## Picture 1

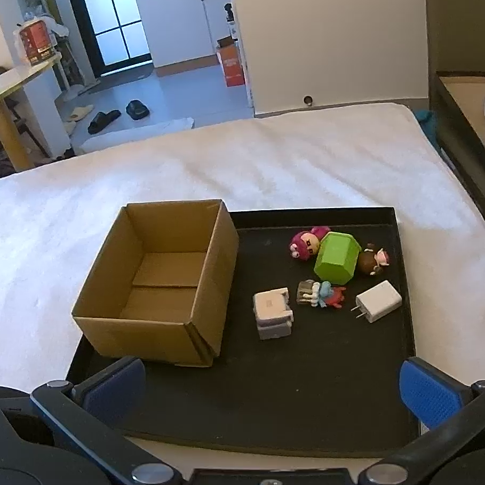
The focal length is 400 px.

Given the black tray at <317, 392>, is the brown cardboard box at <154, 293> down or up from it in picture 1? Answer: up
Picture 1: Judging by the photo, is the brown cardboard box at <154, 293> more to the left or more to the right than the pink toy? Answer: left
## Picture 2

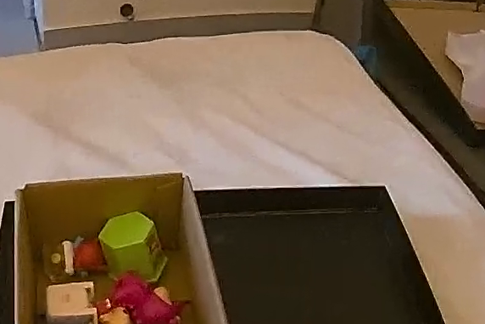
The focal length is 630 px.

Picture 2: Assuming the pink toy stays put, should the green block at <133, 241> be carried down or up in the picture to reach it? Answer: down
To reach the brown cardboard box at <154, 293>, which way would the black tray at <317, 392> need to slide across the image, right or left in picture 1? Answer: left
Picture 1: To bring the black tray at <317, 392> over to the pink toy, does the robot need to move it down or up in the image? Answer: up
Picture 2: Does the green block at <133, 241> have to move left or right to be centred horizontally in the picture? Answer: right
